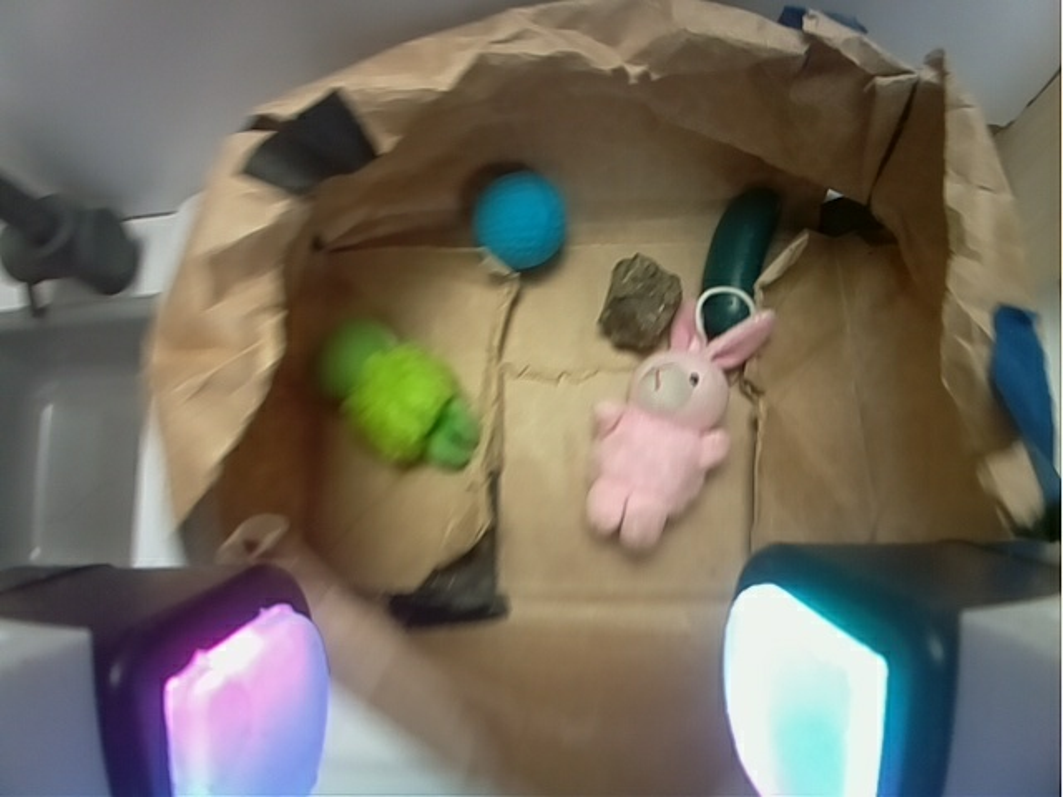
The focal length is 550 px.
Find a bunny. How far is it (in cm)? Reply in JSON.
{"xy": [656, 440], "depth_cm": 20.4}
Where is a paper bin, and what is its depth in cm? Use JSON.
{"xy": [216, 331], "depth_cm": 15.3}
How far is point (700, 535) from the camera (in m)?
0.224
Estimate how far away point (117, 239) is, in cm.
27.8
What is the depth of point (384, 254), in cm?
25.8
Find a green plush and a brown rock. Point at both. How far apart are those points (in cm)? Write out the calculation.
Green plush: pixel (399, 400), depth ~ 21.5 cm
Brown rock: pixel (640, 304), depth ~ 22.4 cm
Offset in the image plane ~ 10.4 cm
Depth offset = 22.4 - 21.5 = 0.9 cm
Total distance = sqrt(offset in the image plane**2 + depth offset**2) = sqrt(10.4**2 + 0.9**2) = 10.4 cm
